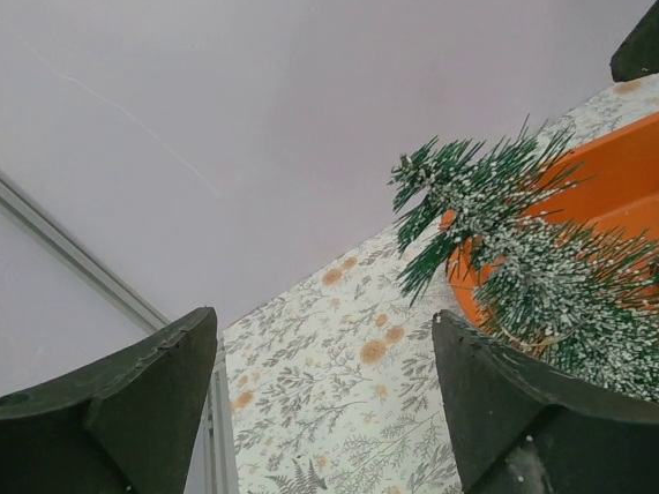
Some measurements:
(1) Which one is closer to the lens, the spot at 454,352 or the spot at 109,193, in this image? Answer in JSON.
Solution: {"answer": "spot at 454,352"}
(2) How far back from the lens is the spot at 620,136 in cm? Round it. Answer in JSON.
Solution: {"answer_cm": 55}
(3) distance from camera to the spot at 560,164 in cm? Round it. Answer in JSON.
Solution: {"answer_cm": 57}
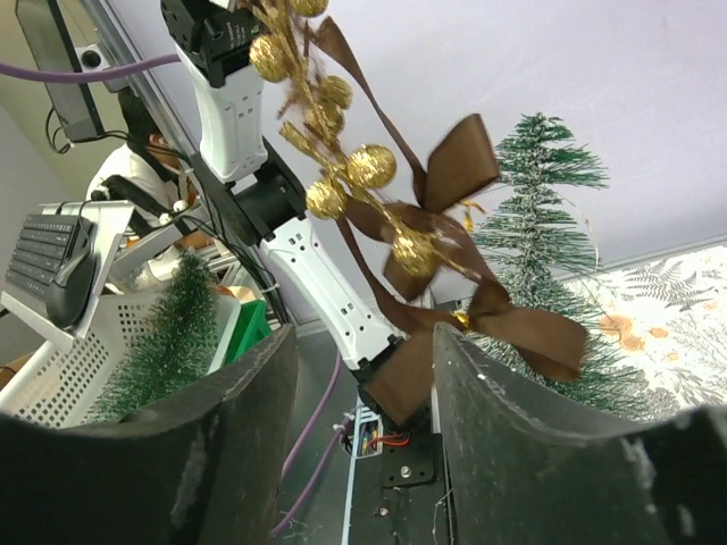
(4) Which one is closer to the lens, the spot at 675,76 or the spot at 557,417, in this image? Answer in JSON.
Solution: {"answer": "spot at 557,417"}
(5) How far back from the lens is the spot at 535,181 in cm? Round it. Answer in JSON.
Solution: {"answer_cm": 27}
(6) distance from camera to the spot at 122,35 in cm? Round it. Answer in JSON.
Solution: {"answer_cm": 64}
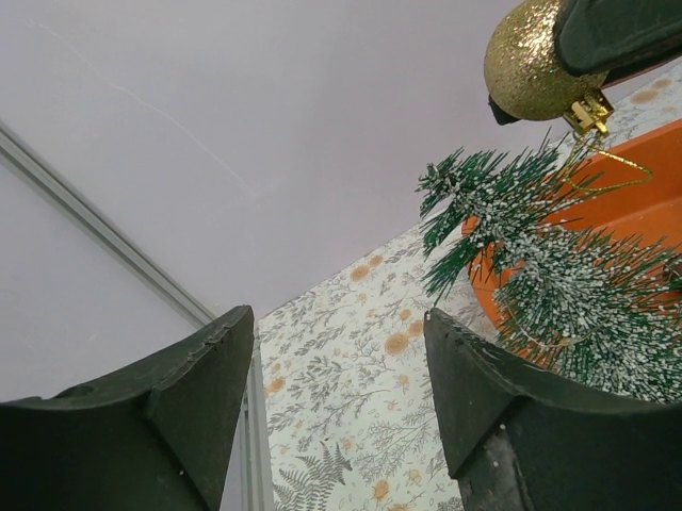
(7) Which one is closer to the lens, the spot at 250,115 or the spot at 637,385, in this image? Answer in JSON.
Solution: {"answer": "spot at 637,385"}
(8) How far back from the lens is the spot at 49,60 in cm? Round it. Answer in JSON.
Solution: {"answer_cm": 54}
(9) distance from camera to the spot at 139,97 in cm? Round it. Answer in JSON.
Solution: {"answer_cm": 59}
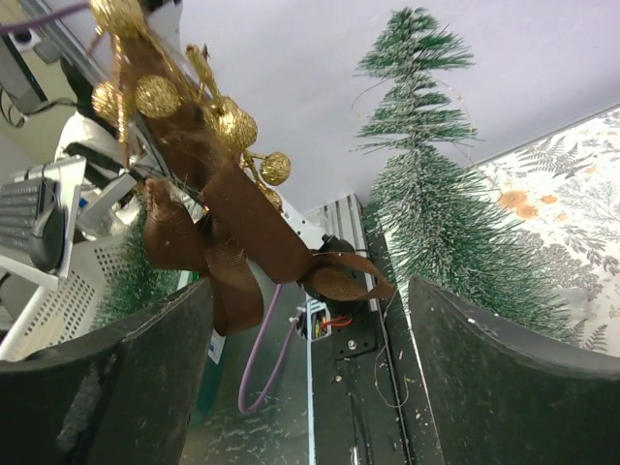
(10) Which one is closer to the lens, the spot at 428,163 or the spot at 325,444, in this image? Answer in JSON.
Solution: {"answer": "spot at 428,163"}
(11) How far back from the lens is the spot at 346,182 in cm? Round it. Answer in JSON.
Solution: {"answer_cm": 85}
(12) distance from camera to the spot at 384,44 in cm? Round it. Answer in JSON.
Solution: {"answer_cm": 27}
